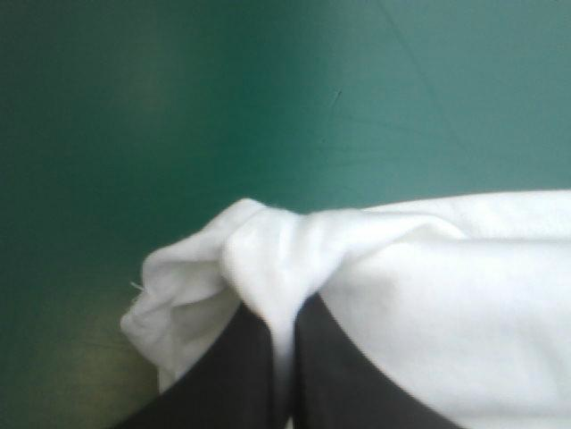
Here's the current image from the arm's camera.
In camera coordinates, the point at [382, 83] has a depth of 17 centimetres.
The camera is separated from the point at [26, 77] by 18 centimetres.
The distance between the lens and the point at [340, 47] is 18 centimetres.
